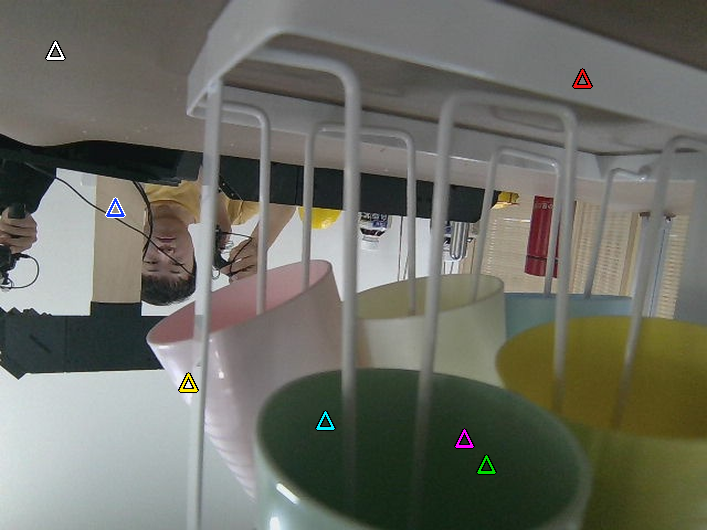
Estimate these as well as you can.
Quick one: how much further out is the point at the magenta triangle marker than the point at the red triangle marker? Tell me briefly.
That's about 4.2 centimeters.
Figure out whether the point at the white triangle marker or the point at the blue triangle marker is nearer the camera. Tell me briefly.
The point at the white triangle marker sits closer.
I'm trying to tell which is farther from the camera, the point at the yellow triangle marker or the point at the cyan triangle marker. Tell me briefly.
That would be the point at the yellow triangle marker.
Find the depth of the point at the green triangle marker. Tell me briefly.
I'd say 14.5 centimeters.
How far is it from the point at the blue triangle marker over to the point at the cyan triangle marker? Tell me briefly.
It comes to 104.1 centimeters.
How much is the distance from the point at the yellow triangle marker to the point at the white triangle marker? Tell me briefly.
They're about 12.0 centimeters apart.
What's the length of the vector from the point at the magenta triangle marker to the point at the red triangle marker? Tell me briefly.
Around 10.0 centimeters, point to point.
